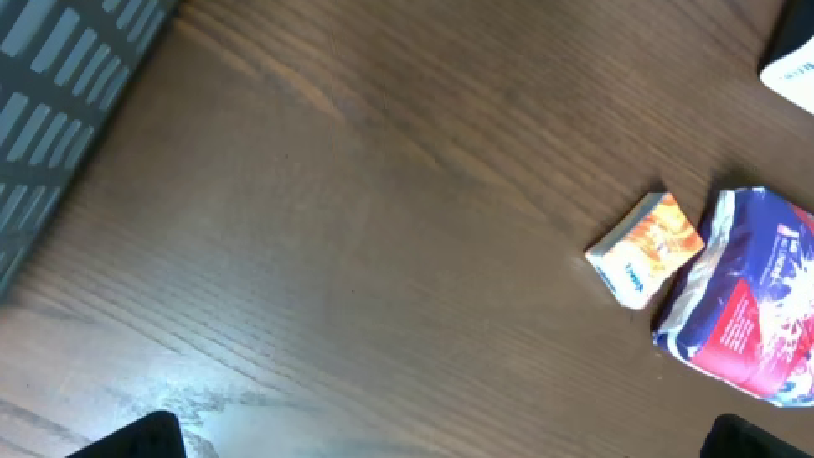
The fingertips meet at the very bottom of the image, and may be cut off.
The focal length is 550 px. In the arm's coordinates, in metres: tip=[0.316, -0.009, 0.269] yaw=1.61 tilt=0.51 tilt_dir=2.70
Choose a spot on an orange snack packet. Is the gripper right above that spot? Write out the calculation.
Orange snack packet: at (654, 242)
Going straight down, the gripper lands at: (331, 298)
Error right in the picture ≈ 0.220 m
Error up in the picture ≈ 0.039 m
Picture right, in the arm's axes = (cos(yaw), sin(yaw)) = (cos(1.61), sin(1.61)) = (-0.039, 0.999)
Picture up, in the arm's axes = (-sin(yaw), cos(yaw)) = (-0.999, -0.039)
Move = error right × picture right + error up × picture up = 0.220 × (-0.039, 0.999) + 0.039 × (-0.999, -0.039) = (-0.048, 0.218) m
Target = tip + move = (0.316, -0.009) + (-0.048, 0.218) = (0.268, 0.209) m
Distance to move = √((-0.048)² + 0.218²) = 0.223 m
Lined up (within 0.02 m)? 0.223 ≥ 0.02, so no
